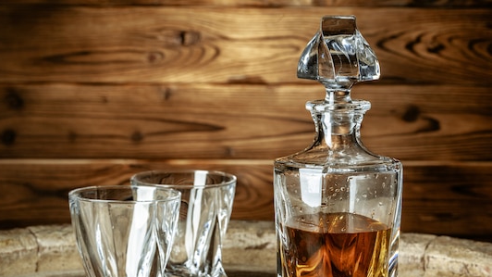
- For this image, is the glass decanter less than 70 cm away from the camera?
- no
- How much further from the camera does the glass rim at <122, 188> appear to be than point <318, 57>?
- 14.5 cm
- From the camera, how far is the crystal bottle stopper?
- 88.1 cm
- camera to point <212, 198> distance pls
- 105.5 cm
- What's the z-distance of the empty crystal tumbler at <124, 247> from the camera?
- 96.4 cm
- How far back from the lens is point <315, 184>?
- 87.7 cm
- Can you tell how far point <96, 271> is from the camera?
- 97.6 cm
